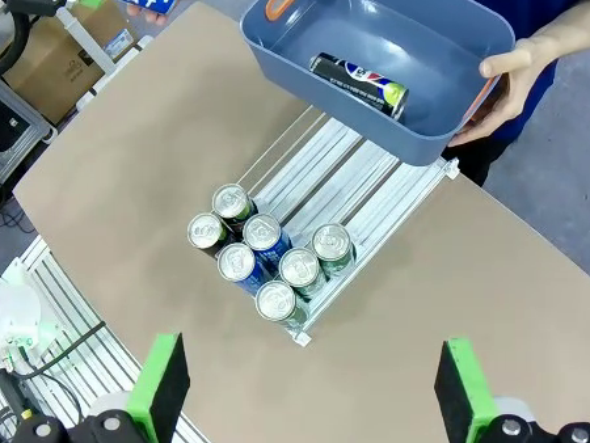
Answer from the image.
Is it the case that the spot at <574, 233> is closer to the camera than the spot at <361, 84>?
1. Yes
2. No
2. No
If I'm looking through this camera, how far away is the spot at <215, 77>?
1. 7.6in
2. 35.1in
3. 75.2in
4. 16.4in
2. 35.1in
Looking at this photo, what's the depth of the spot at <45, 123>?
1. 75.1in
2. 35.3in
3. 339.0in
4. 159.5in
1. 75.1in
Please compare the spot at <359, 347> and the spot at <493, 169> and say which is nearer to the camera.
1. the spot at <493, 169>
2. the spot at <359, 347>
2. the spot at <359, 347>
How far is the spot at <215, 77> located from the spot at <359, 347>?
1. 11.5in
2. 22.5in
2. 22.5in
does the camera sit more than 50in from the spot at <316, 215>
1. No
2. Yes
1. No
